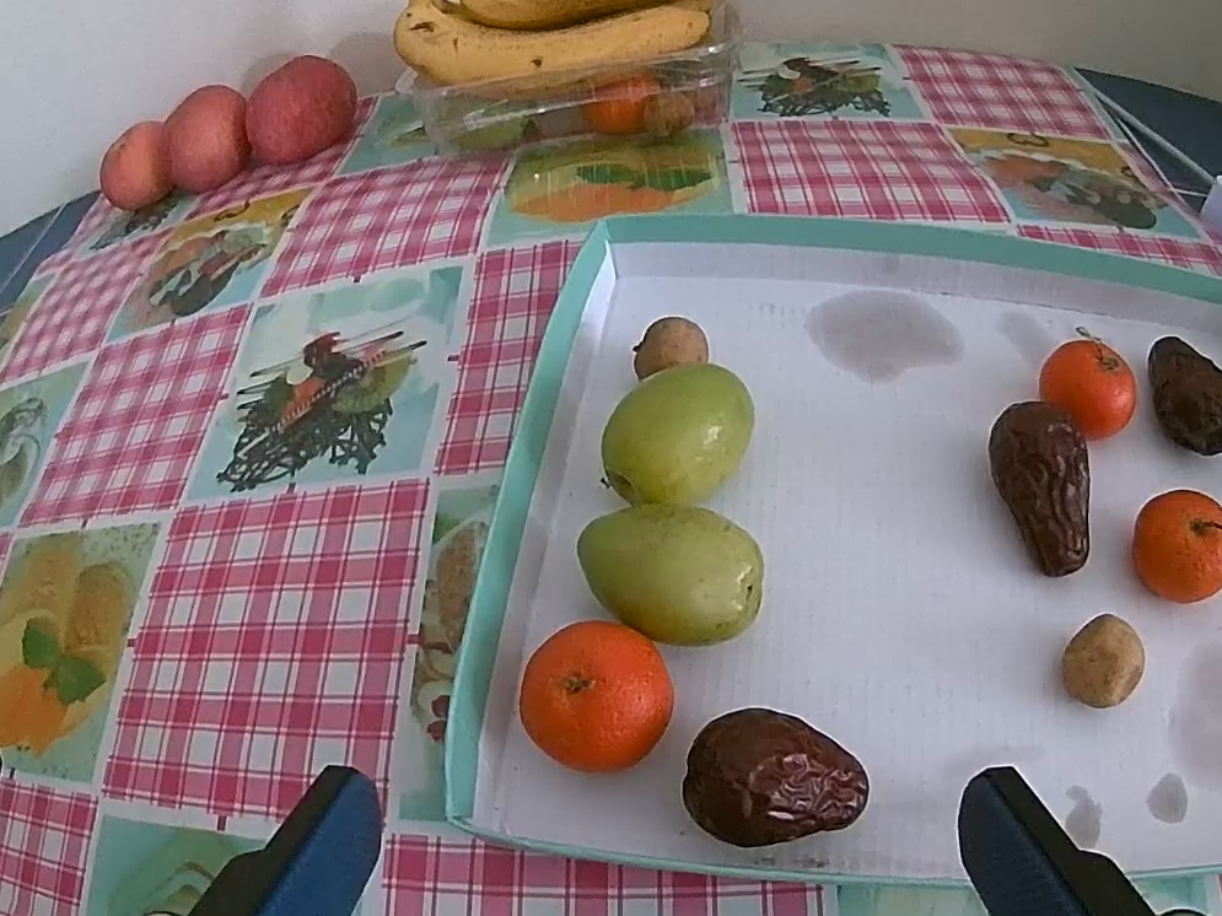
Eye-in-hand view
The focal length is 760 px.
(1) Suppose the bananas at (571, 10) doesn't move. Would the shallow white tray at (914, 865) have to travel farther from the camera or closer to the camera to reach it?
Solution: Farther
(2) Which side of the image would the shallow white tray at (914, 865) move toward on its way to the small brown fruit at (671, 345), the left or the right?
Solution: Left
(3) Relative to the bananas at (571, 10), is the shallow white tray at (914, 865) on the left or the right in the image?
Solution: Right
(4) On screen, must the wrinkled dark date at (774, 777) move down or up to reach the bananas at (571, 10)?
Solution: Up
